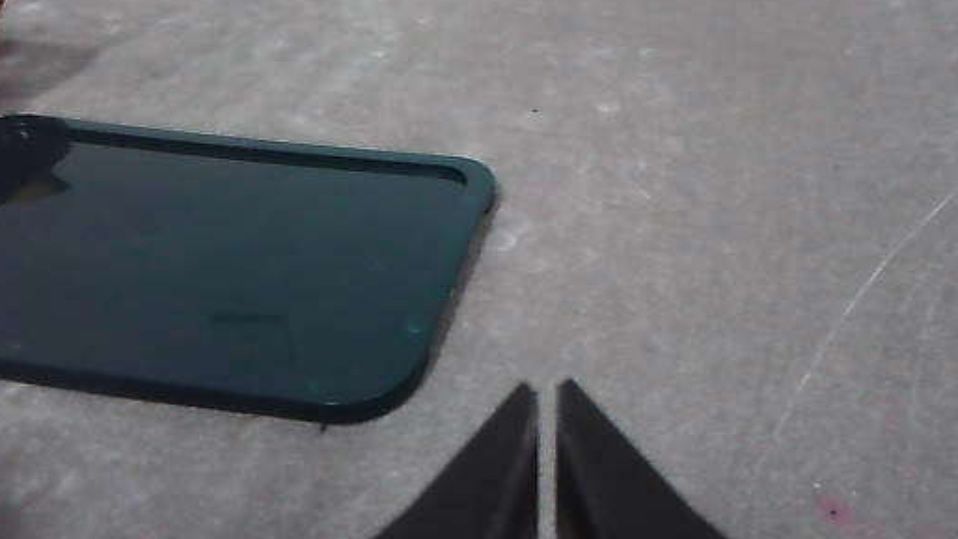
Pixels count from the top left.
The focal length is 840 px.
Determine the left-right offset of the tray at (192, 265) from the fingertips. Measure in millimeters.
139 left
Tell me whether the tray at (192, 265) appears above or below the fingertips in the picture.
above
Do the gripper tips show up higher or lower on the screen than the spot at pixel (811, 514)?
higher
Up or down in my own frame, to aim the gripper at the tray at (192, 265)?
down
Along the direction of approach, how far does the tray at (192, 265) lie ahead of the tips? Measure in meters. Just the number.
0.199
